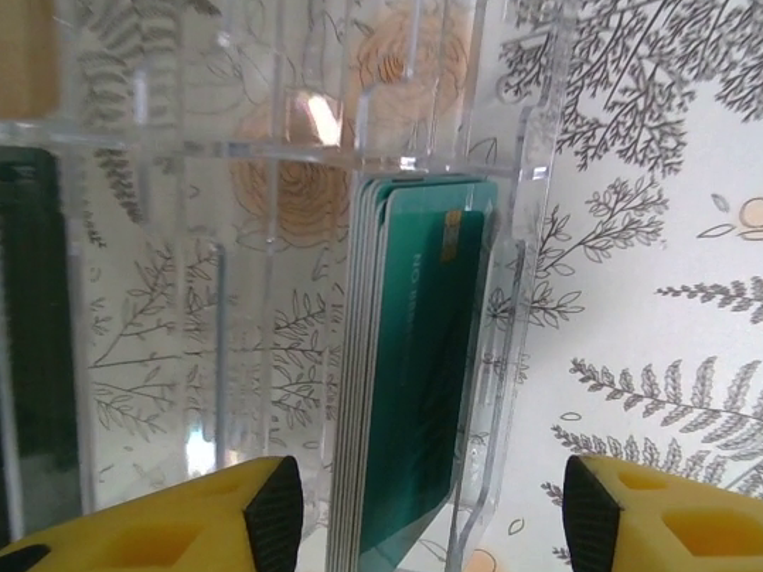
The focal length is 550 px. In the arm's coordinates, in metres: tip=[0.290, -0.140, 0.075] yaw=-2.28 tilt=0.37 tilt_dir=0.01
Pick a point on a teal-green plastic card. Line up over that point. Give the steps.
Teal-green plastic card: at (416, 365)
Where the gripper would land: (483, 369)
Gap right in the image ~ -0.009 m
Gap up in the image ~ 0.012 m
Image right, in the arm's axes = (cos(yaw), sin(yaw)) = (cos(-2.28), sin(-2.28)) = (-0.651, -0.759)
Image up, in the arm's axes = (-sin(yaw), cos(yaw)) = (0.759, -0.651)
Move = gap right * image right + gap up * image up = -0.009 * (-0.651, -0.759) + 0.012 * (0.759, -0.651) = (0.015, -0.001) m
Goal = tip + move = (0.290, -0.140) + (0.015, -0.001) = (0.305, -0.141) m
Length of the move = sqrt(0.015**2 + (-0.001)**2) = 0.015 m
Lined up already (within 0.02 m)? 0.015 < 0.02, so yes
